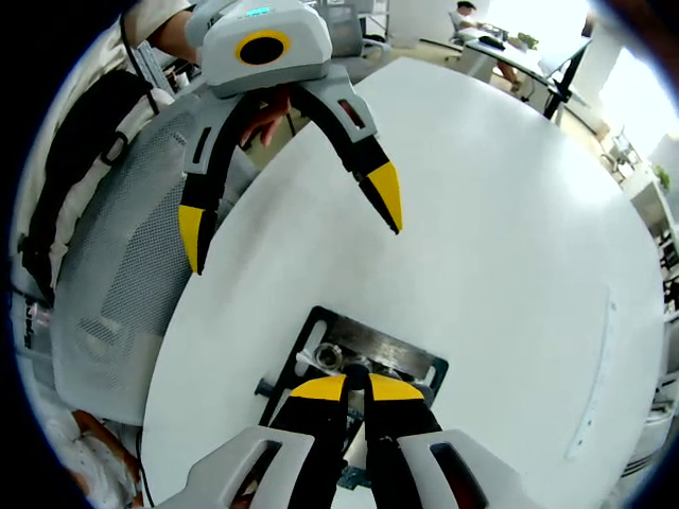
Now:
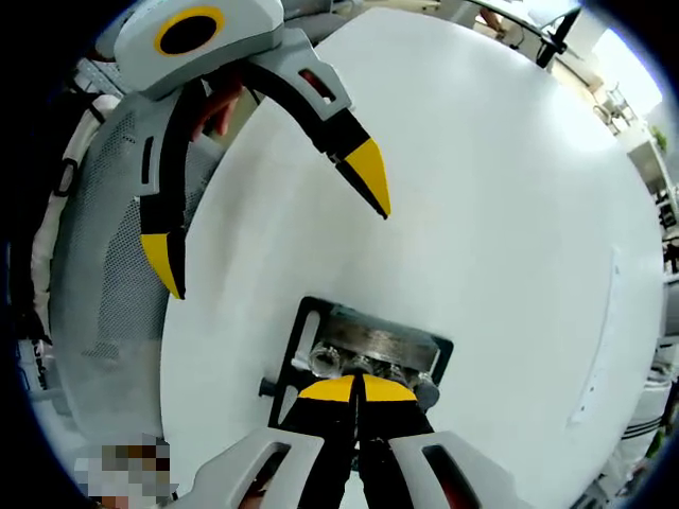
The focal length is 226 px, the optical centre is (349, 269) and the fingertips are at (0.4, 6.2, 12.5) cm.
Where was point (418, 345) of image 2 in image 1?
[417, 352]
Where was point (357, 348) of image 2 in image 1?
[359, 349]
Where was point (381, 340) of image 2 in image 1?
[383, 345]
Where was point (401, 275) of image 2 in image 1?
[405, 293]
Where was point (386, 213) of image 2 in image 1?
[398, 229]
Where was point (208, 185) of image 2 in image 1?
[241, 196]
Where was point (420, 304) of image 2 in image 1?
[420, 322]
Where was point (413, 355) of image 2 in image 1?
[411, 362]
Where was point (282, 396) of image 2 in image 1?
[278, 398]
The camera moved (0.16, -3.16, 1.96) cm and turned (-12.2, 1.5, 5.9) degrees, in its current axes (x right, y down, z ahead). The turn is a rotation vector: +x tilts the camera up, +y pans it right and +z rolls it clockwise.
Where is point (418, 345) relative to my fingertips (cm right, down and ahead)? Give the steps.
Same point in image 1: (417, 352)
Lens distortion: small
Without the rotation = (417, 352) rotated by (12.2, -1.5, -5.9) degrees = (413, 294)
Shift in y = 294 - 345 = -51 px
Pixels from centre = 294 - 269 = 25 px
Depth = (focal length * move down - pixels from centre * move ahead) / shift = (226 * (-3.16) - 25 * 1.96) / (-51) = (-714.16 - 49) / (-51) = -763.16 / (-51) = 15.0 cm
Right of the camera ≈ 4.9 cm
Down from the camera ≈ 5.4 cm
From the fingertips = (right, down, depth) - fingertips = (4.9, 5.4, 15.0) - (0.4, 6.2, 12.5) = (4.5, -0.8, 2.5) cm
Between the fingers? no
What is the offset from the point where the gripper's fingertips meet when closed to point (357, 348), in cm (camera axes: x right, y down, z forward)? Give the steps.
Same point in image 1: (359, 349)
Lens distortion: small
Without the rotation = (359, 349) rotated by (12.2, -1.5, -5.9) degrees = (358, 297)
Shift in y = 297 - 348 = -51 px
Pixels from centre = 297 - 269 = 28 px
Depth = (focal length * move down - pixels from centre * move ahead) / shift = (226 * (-3.16) - 28 * 1.96) / (-51) = (-714.16 - 54.88) / (-51) = -769.04 / (-51) = 15.1 cm
Right of the camera ≈ 0.5 cm
Down from the camera ≈ 5.5 cm
From the fingertips = (right, down, depth) - fingertips = (0.5, 5.5, 15.1) - (0.4, 6.2, 12.5) = (0.1, -0.7, 2.6) cm
Between the fingers? no
